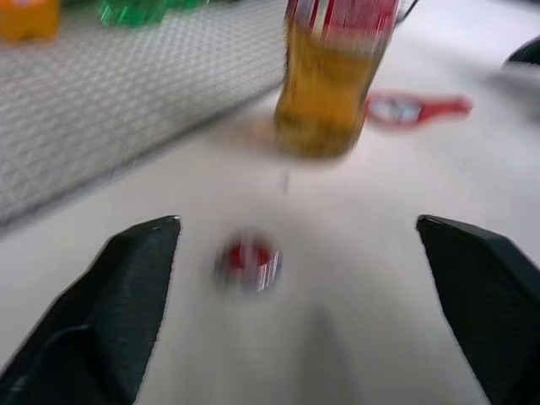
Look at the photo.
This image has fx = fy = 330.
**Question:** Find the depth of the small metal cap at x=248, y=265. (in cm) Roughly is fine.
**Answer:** 14

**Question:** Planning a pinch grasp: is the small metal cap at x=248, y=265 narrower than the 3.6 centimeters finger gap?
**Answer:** yes

